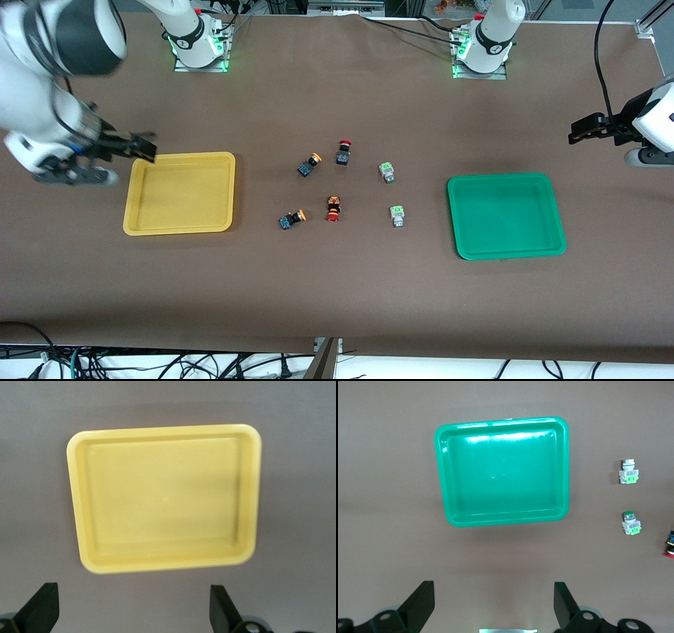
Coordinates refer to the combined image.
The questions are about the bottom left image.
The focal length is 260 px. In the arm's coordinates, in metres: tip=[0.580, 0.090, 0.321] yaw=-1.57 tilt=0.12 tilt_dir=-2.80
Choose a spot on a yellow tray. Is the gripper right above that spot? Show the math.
Yellow tray: pixel (82, 558)
Spot straight below the gripper: (139, 489)
Error right in the picture ~ -0.109 m
Error up in the picture ~ -0.126 m
Picture right, in the arm's axes = (cos(yaw), sin(yaw)) = (cos(-1.57), sin(-1.57)) = (0.001, -1.000)
Picture up, in the arm's axes = (-sin(yaw), cos(yaw)) = (1.000, 0.001)
Move = error right * picture right + error up * picture up = -0.109 * (0.001, -1.000) + (-0.126) * (1.000, 0.001) = (-0.126, 0.109) m
Target = tip + move = (0.580, 0.090) + (-0.126, 0.109) = (0.454, 0.199) m
Length of the move = sqrt((-0.126)**2 + 0.109**2) = 0.167 m
Lined up (within 0.02 m)? 0.167 >= 0.02, so no
